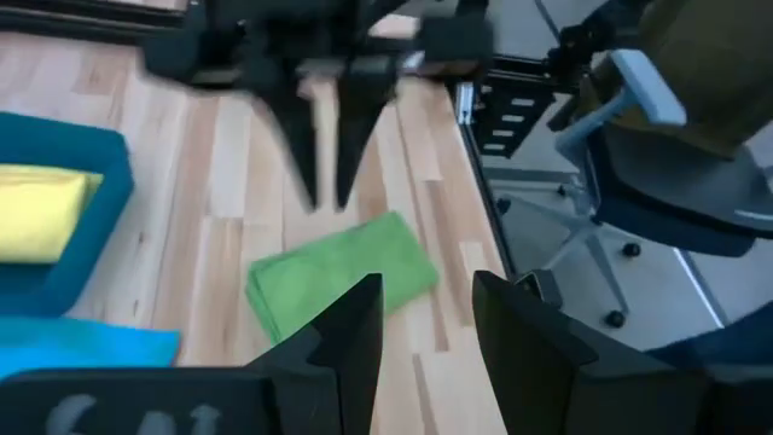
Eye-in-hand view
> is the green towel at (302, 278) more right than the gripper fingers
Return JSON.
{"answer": false}
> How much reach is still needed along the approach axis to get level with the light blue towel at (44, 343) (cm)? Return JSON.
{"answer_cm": 17.5}
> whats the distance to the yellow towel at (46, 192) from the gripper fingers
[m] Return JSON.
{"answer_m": 0.446}
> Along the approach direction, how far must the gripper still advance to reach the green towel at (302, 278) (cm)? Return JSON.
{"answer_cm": 28.4}
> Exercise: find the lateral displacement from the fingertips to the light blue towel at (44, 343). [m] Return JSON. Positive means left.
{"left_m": 0.304}
